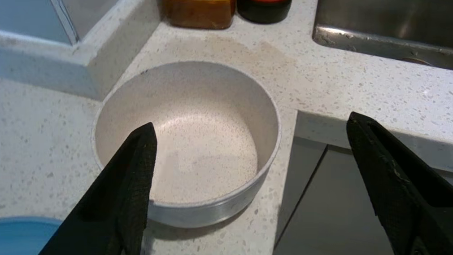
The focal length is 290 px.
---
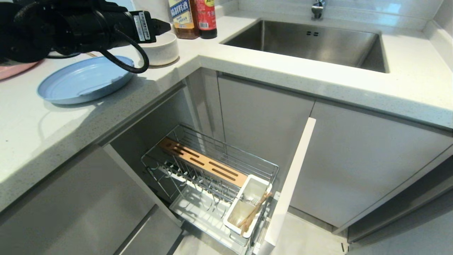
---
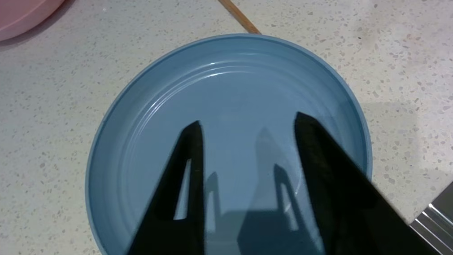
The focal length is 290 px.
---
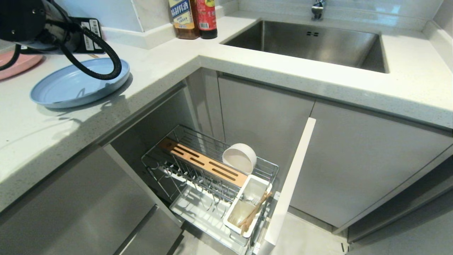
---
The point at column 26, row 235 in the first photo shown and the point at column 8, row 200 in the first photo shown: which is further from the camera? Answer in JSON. {"answer": "point at column 8, row 200 in the first photo shown"}
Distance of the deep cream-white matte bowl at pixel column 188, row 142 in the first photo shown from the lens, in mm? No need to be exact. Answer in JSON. {"answer_mm": 229}
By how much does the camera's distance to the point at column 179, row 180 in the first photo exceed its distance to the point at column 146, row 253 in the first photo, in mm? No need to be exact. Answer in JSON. {"answer_mm": 31}
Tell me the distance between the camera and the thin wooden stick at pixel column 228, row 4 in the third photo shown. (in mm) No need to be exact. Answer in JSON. {"answer_mm": 291}
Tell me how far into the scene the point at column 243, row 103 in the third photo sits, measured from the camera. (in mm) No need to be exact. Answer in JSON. {"answer_mm": 233}
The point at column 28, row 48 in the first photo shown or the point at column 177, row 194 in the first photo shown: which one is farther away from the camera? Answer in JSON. {"answer": "point at column 28, row 48 in the first photo shown"}
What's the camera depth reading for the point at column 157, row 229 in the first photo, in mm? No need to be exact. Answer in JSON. {"answer_mm": 187}
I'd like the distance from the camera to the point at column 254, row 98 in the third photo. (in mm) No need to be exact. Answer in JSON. {"answer_mm": 232}
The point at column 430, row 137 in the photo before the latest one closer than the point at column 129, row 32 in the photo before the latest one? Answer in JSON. {"answer": true}
